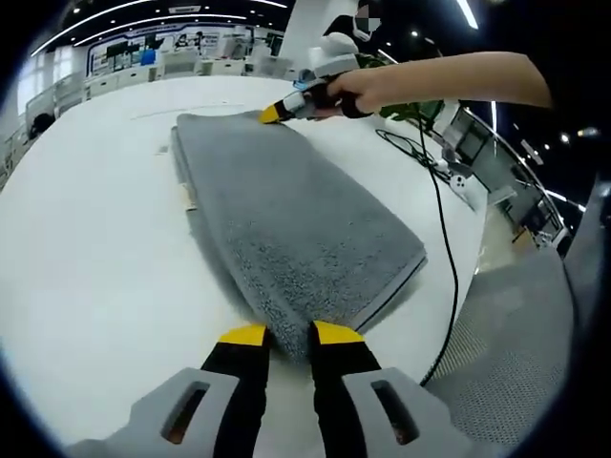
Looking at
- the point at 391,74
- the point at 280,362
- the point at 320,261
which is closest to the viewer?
the point at 280,362

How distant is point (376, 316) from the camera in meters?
0.15

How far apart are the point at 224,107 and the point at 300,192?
0.36m

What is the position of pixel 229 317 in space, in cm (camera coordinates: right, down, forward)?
(-4.6, 5.6, 12.0)

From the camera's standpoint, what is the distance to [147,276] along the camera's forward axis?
11.7 centimetres

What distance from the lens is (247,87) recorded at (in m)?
0.59

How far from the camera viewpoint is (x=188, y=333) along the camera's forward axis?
10.4cm

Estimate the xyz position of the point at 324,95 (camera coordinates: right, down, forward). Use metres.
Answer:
(0.036, -0.197, 0.244)

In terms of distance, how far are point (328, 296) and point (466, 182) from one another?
61.9cm

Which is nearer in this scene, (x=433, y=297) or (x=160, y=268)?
(x=160, y=268)

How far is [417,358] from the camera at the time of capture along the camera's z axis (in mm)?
131

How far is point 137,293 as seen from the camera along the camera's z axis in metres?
0.11

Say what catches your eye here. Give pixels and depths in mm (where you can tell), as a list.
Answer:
- white table (86, 248)
- grey towel (287, 219): 158 mm
- black cable (441, 218)

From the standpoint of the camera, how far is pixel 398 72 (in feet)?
0.55

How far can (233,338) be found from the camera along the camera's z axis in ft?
0.28

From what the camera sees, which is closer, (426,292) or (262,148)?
(426,292)

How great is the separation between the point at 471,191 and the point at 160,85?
1.17 m

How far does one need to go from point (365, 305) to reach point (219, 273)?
0.351ft
